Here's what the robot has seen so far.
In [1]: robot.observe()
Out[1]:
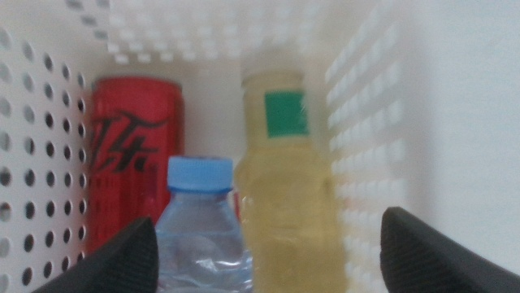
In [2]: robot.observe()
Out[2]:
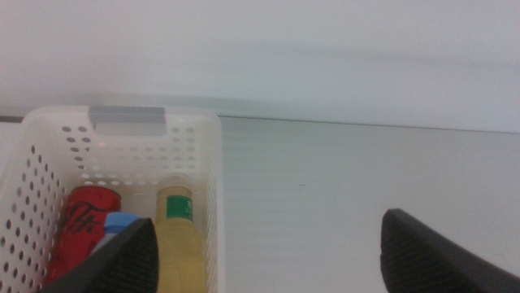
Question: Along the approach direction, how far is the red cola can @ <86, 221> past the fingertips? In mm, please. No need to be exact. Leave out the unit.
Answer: 234

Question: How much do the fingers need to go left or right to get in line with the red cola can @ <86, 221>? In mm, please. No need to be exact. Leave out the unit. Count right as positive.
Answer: -186

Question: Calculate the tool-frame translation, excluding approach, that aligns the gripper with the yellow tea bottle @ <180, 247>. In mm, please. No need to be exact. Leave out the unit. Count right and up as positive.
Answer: -81, -150

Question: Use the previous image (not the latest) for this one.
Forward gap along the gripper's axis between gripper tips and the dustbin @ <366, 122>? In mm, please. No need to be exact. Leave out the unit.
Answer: 99

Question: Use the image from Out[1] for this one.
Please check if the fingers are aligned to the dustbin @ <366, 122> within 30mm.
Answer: no

